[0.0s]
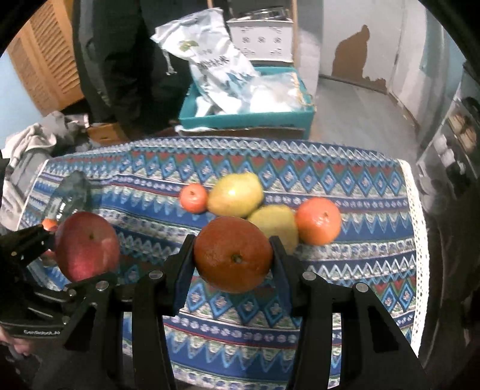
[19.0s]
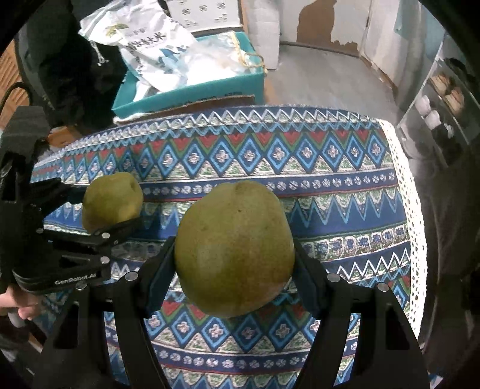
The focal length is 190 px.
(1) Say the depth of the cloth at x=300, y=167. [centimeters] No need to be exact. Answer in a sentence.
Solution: I'd say 21 cm.
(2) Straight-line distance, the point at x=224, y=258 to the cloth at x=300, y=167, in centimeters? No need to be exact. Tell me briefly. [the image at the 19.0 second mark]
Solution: Straight line: 17 cm.
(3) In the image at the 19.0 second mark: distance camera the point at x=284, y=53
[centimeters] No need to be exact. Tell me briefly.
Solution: Maybe 97 cm.
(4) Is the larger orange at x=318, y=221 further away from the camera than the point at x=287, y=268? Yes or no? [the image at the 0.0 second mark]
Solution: yes
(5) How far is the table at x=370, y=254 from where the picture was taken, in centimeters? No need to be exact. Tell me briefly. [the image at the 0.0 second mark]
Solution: Approximately 21 cm.
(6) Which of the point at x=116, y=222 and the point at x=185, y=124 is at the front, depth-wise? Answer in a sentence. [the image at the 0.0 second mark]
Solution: The point at x=116, y=222 is closer to the camera.
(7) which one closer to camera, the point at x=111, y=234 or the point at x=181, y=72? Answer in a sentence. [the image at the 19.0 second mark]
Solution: The point at x=111, y=234 is the nearer one.
